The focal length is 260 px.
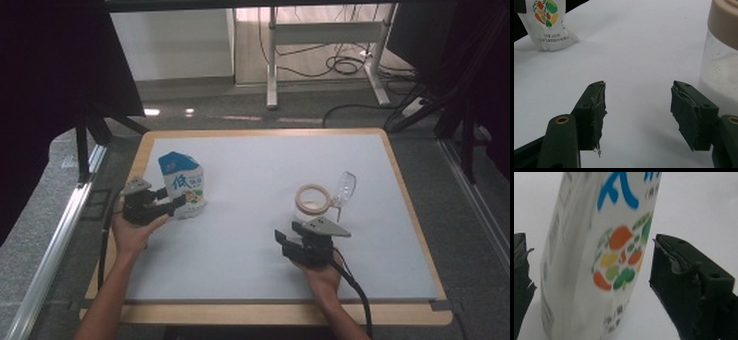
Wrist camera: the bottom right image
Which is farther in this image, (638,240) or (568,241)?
(638,240)

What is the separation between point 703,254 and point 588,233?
4.2cm

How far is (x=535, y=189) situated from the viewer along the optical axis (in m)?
0.25

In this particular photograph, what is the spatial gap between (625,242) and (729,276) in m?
0.06

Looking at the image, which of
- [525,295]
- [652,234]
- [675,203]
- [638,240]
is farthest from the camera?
[675,203]

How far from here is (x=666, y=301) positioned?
0.10 meters

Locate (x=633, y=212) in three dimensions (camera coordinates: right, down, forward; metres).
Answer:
(0.003, -0.020, 0.120)

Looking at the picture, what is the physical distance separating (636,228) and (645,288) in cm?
9.0

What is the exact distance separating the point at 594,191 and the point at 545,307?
61 mm

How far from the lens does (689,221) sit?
297mm

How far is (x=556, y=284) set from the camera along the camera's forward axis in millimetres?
110

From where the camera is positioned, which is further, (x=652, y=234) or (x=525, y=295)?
(x=652, y=234)

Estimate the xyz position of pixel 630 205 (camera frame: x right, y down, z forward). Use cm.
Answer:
(0.1, -2.2, 11.6)

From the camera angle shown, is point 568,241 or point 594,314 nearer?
point 568,241

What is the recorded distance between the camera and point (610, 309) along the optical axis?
13.9cm

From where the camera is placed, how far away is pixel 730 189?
1.254 feet

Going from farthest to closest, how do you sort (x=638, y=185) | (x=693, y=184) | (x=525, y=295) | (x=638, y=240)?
(x=693, y=184) > (x=638, y=240) > (x=638, y=185) > (x=525, y=295)

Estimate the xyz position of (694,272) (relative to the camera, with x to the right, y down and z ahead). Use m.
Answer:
(0.021, 0.005, 0.087)

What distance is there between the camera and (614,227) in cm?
11.4

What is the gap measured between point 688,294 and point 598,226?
4.3 cm

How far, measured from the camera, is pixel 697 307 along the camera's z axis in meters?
0.08

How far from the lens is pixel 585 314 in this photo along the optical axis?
12.0cm

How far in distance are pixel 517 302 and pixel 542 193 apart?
0.639 feet
